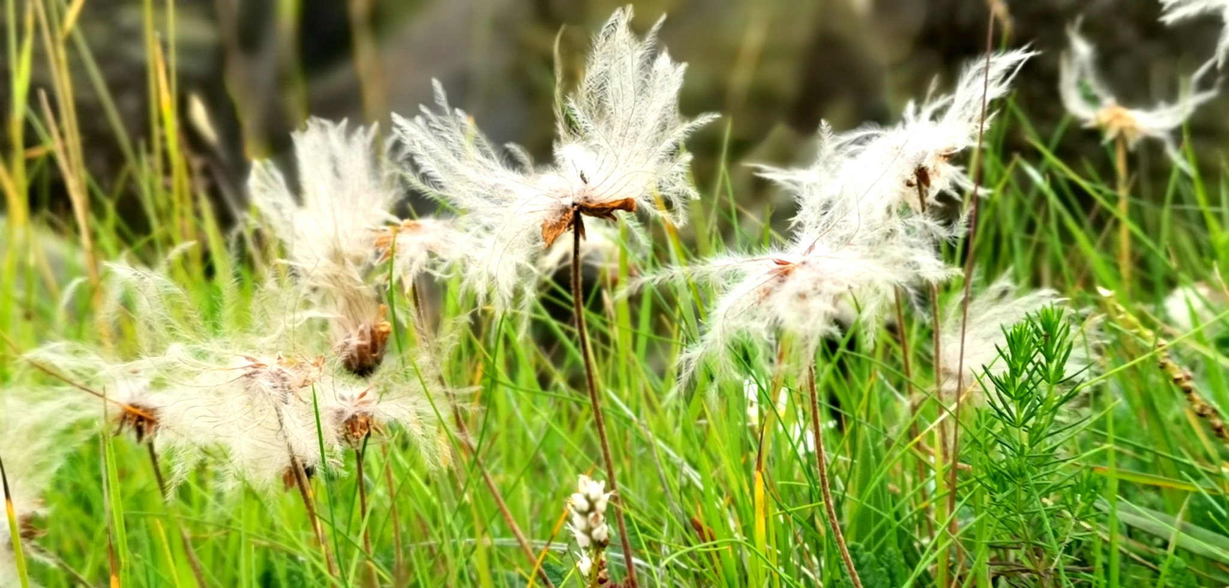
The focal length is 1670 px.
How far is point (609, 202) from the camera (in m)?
0.285
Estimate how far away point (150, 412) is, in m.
0.324
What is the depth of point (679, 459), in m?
0.353
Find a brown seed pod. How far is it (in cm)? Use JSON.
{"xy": [582, 211], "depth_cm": 28.6}
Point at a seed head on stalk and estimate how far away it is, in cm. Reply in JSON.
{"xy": [580, 172], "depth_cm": 28.9}
